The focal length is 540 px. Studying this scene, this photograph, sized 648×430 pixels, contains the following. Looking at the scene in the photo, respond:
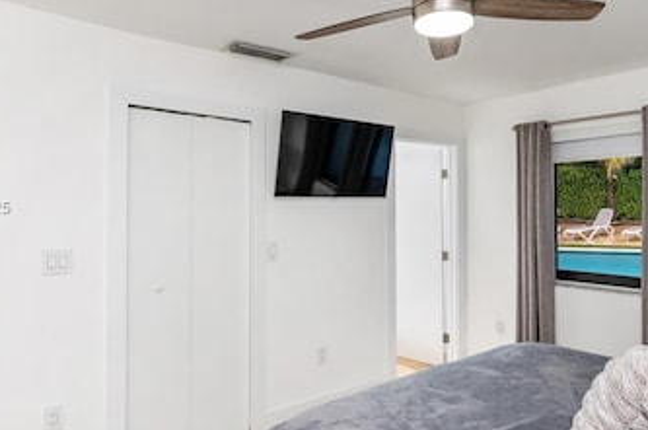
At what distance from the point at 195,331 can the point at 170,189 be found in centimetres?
86

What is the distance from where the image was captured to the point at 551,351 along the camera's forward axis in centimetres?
281

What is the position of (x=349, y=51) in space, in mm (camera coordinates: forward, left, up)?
(3325, -171, 1004)

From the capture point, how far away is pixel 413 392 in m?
2.27

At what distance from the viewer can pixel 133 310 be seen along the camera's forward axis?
10.3 ft

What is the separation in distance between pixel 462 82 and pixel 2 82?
2852 millimetres

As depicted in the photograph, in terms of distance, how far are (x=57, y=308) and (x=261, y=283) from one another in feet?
3.79

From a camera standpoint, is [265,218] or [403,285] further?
[403,285]

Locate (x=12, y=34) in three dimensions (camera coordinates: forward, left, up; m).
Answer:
(2.75, 1.46, 0.86)

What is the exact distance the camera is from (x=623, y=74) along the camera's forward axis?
11.9 ft

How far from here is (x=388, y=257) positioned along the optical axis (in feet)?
14.0

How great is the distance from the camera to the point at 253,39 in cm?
313

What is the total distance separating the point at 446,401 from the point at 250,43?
223 centimetres

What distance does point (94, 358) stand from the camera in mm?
2987

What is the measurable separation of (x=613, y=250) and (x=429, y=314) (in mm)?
1762

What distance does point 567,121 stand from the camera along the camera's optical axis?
12.9 ft

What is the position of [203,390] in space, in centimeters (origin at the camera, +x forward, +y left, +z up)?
(338, 70, -105)

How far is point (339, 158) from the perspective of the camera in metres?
3.80

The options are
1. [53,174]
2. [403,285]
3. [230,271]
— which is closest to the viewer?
[53,174]

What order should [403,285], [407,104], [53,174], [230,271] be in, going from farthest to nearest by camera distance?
1. [403,285]
2. [407,104]
3. [230,271]
4. [53,174]

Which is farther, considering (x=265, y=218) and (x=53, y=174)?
(x=265, y=218)

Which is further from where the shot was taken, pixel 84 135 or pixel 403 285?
pixel 403 285

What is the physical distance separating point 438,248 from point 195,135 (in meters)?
2.48
